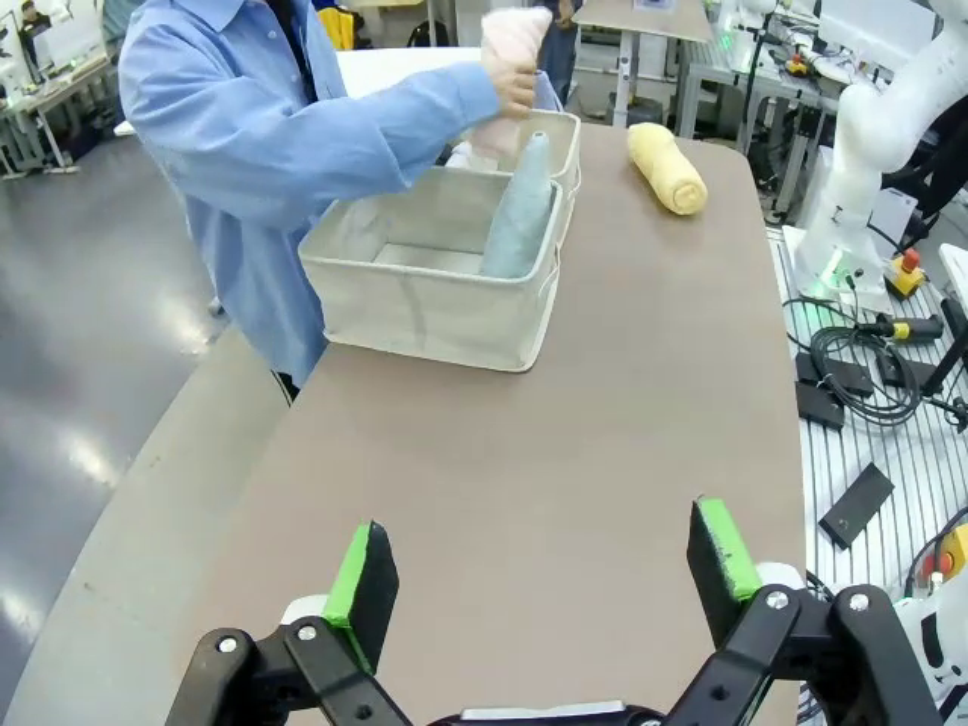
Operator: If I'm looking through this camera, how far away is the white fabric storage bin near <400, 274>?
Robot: 57.2 cm.
